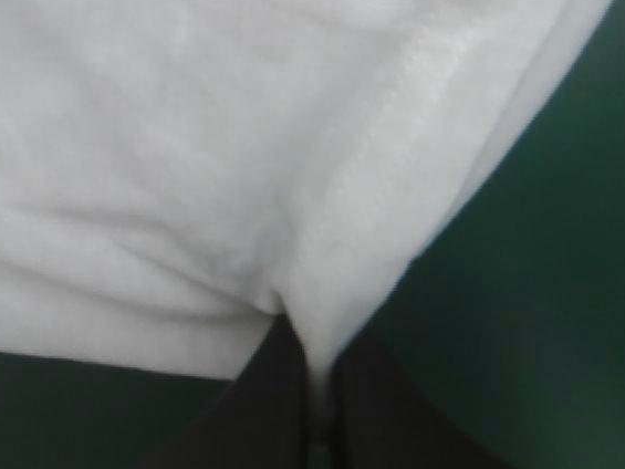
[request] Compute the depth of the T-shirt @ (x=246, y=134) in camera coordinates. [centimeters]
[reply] 9.8 cm
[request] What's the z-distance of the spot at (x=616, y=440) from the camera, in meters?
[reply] 0.125 m
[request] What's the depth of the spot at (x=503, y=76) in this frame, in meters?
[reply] 0.089 m
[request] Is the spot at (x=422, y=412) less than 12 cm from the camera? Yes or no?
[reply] yes
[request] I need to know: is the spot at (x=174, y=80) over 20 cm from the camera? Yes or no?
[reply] no
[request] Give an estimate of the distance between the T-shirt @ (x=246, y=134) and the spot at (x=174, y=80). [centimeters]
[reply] 1.5 cm
